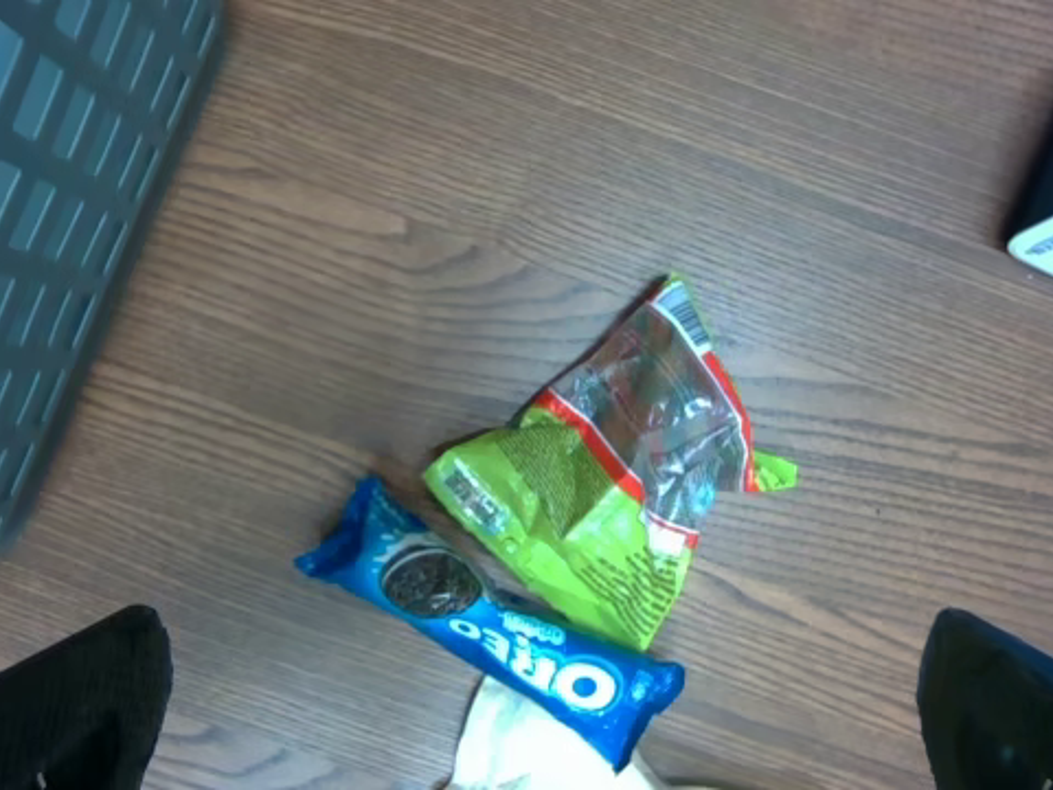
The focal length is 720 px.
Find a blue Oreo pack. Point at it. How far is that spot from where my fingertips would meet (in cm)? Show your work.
Where the fingertips would meet: at (526, 649), depth ≈ 9.5 cm
Blue Oreo pack: at (602, 687), depth ≈ 34.2 cm
Forward = object depth - fingertip depth = 34.2 - 9.5 = 24.7 cm
Right of the fingertips ≈ 3.4 cm
Down from the fingertips ≈ 10.6 cm
Straight-line distance = √(forward² + right² + down²) = √(24.7² + 3.4² + 10.6²) = 27.1 cm
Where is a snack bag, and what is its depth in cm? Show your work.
Pixel: (582, 490)
Edge pixels: (516, 573), (739, 398)
Size in the image = √((739 - 516)² + (573 - 398)²) = 283 px
Actual size ≈ 13.9 cm
Depth = focal length · actual size / size in the image = 720 · 13.9 / 283 = 35.4 cm
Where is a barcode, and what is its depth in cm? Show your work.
Pixel: (674, 299)
Edge pixels: (665, 291), (709, 337)
Size in the image = √((709 - 665)² + (337 - 291)²) = 64 px
Actual size ≈ 3.2 cm
Depth = focal length · actual size / size in the image = 720 · 3.2 / 64 = 36.0 cm
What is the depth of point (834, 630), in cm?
38.9
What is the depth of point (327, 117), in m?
0.37
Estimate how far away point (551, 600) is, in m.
0.36
